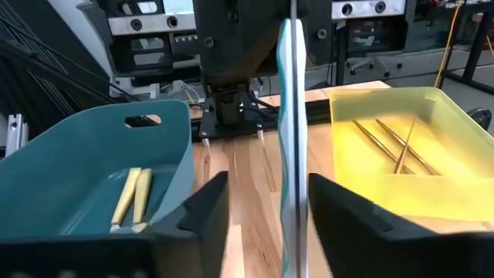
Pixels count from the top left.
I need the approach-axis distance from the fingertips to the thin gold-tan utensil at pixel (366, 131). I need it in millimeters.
338 mm
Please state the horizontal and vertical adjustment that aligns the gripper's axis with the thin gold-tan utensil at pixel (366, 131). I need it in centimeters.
right by 19.9 cm; down by 9.3 cm
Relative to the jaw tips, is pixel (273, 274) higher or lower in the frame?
lower
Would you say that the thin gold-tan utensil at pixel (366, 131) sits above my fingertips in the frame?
yes
